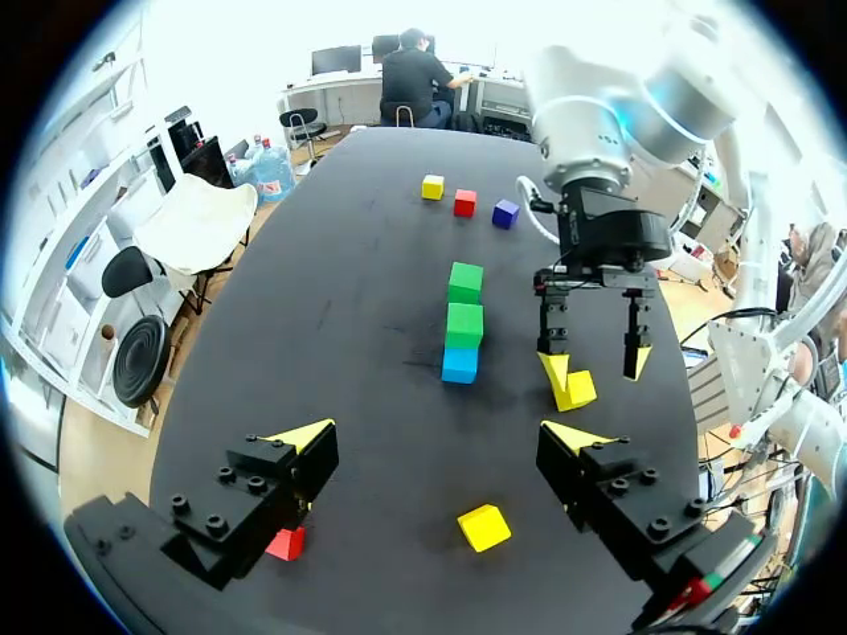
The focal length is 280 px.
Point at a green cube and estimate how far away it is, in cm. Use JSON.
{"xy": [463, 316], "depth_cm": 23.9}
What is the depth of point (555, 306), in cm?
22.5
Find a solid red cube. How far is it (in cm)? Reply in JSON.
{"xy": [466, 197], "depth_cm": 38.6}
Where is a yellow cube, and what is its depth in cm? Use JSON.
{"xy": [483, 525], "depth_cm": 17.3}
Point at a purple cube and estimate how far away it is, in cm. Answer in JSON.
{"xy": [504, 217], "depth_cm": 38.4}
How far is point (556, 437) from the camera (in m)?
0.09
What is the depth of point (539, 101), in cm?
20.3
